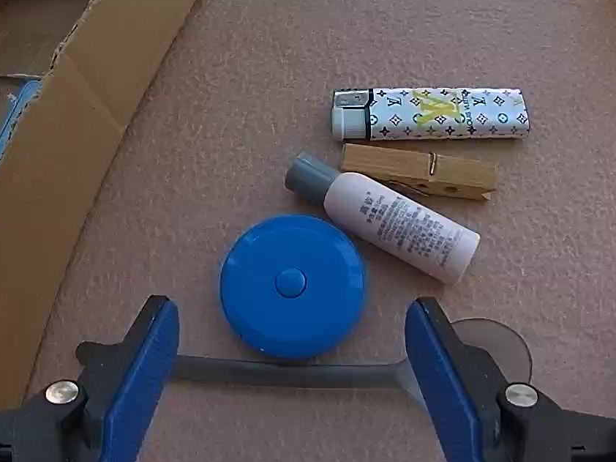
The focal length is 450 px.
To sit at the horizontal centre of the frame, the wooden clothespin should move left.
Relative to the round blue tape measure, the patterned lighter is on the right in the image.
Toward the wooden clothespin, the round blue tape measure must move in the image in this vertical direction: up.
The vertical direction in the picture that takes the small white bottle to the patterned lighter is up.
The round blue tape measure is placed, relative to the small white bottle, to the left in this shot.
